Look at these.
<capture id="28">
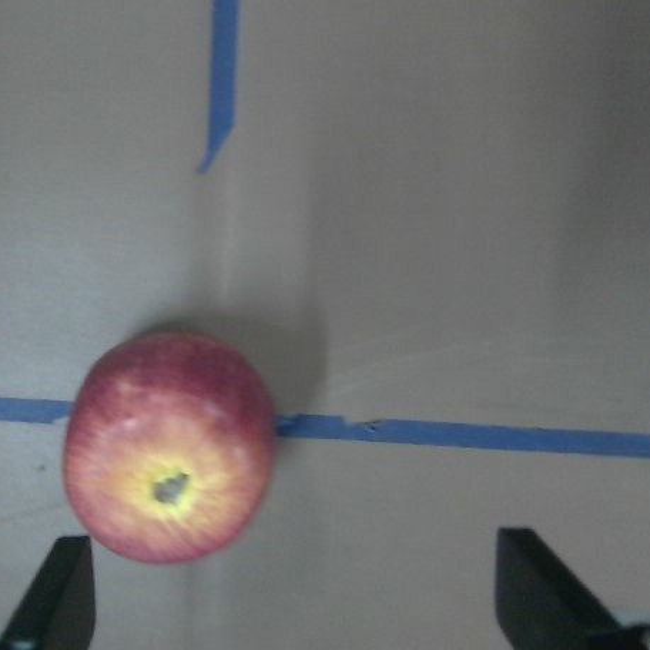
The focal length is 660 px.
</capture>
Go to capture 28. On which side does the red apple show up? left
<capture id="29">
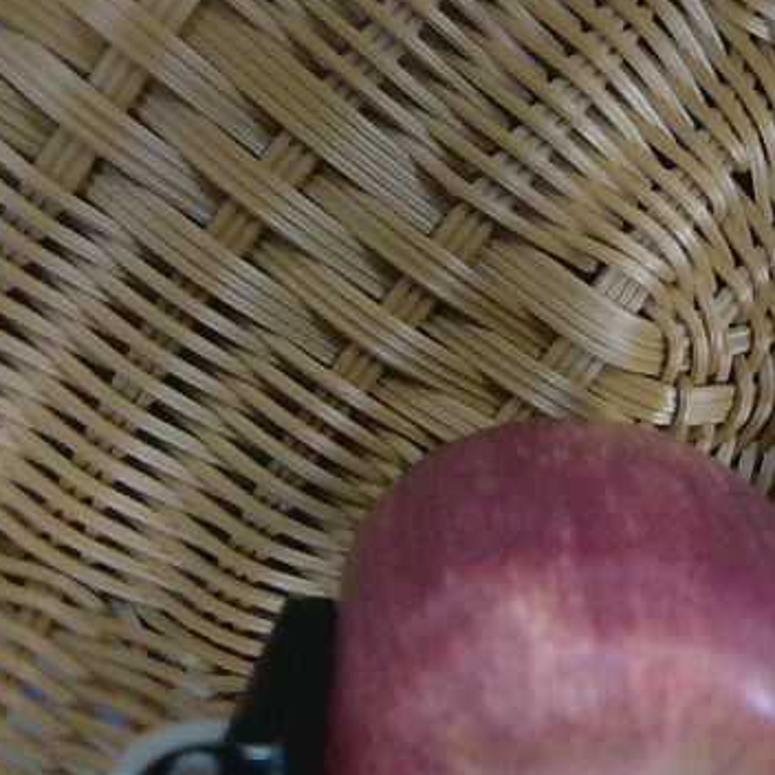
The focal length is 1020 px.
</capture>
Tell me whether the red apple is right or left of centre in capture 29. right
